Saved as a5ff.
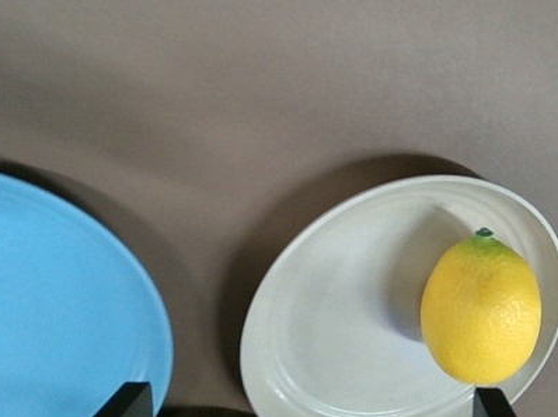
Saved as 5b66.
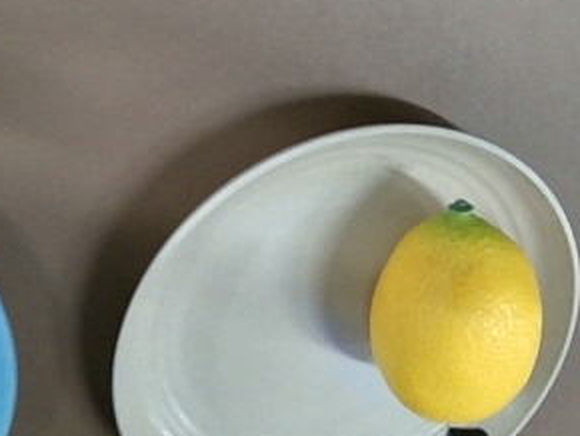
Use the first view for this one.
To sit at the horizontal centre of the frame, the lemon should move left.
